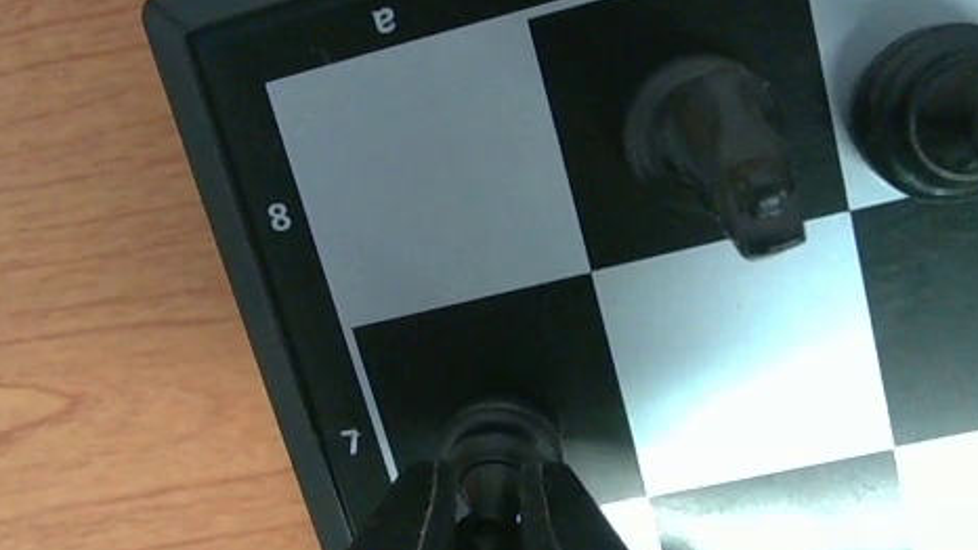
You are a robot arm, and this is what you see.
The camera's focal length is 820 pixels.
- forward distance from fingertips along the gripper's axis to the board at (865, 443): 1.0cm
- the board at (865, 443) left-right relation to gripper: right
